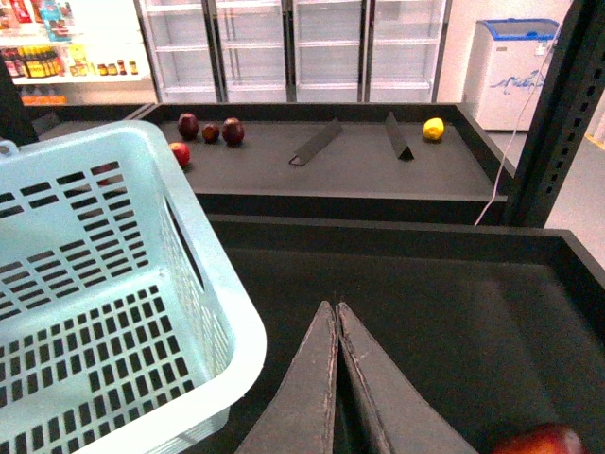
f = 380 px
Which is farther away in this picture, the surface at (153,420) or the surface at (320,333)?
=> the surface at (153,420)
Which is farther away in this picture, the surface at (105,272) or the surface at (569,39)?
=> the surface at (569,39)
Which is farther away in this picture, the surface at (435,116) or the surface at (45,366)?
=> the surface at (435,116)
how far is it the surface at (435,116) to the surface at (153,420)
Give it in centimeters.
=> 140 cm
For the log: distance between the surface at (45,366) and the surface at (105,272)? Give it in centimeters.
=> 11 cm
What's the camera's distance to the surface at (539,362)? Give it in centimeters.
=> 55 cm
What's the distance between the surface at (539,362) and the surface at (320,333)? Give it in centimeters.
=> 60 cm
